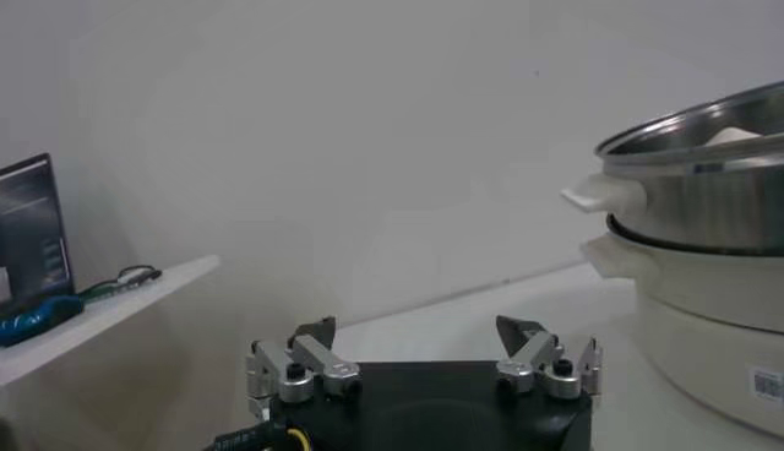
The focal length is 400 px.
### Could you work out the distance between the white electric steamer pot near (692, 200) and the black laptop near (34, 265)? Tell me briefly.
About 908 mm.

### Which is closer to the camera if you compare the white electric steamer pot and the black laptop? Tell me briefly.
Closer: the white electric steamer pot

